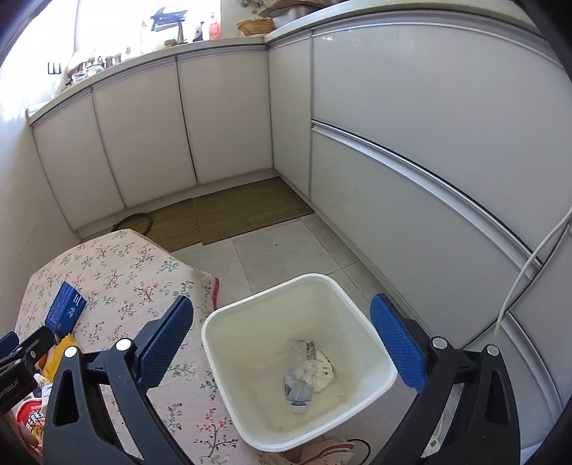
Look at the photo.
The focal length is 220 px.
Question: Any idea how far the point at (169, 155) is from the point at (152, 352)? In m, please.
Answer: 1.010 meters

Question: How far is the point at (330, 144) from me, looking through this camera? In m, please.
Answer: 0.609 meters

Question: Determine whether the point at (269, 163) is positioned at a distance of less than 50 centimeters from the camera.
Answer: No

